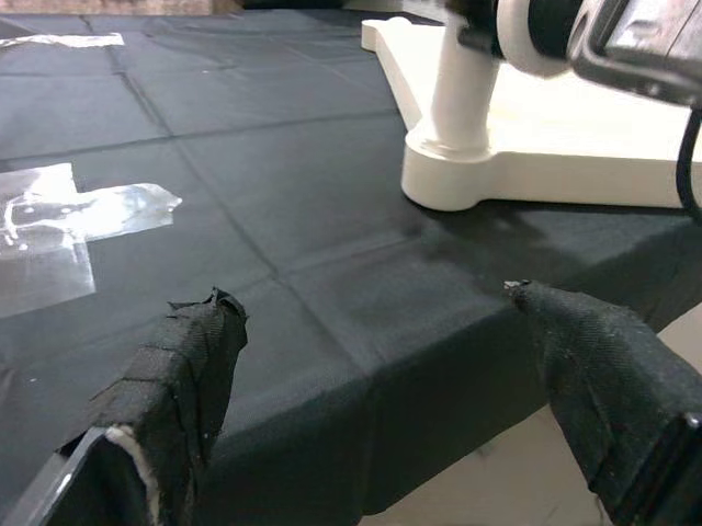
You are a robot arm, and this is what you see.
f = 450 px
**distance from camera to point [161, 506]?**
Approximately 65 millimetres.

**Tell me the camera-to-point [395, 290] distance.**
Looks like 233 millimetres.

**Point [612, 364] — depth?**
I'd estimate 71 millimetres.

